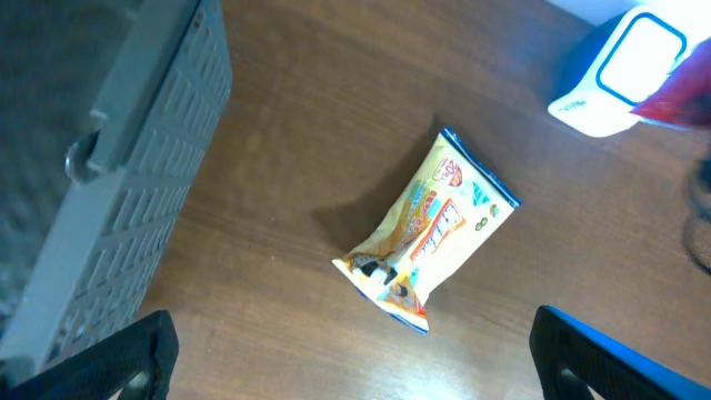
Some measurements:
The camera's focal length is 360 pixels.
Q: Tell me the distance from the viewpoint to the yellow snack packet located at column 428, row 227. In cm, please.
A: About 41 centimeters.
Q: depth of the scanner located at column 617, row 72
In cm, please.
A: The camera is 41 centimeters from the scanner located at column 617, row 72.
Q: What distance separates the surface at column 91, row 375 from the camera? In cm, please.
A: About 7 centimeters from the camera.
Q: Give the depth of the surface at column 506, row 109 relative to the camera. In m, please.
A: About 0.46 meters.
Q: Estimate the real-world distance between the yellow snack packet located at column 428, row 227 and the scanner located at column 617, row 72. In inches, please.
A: Somewhere around 11 inches.
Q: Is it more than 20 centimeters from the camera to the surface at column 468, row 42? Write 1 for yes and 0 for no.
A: 1
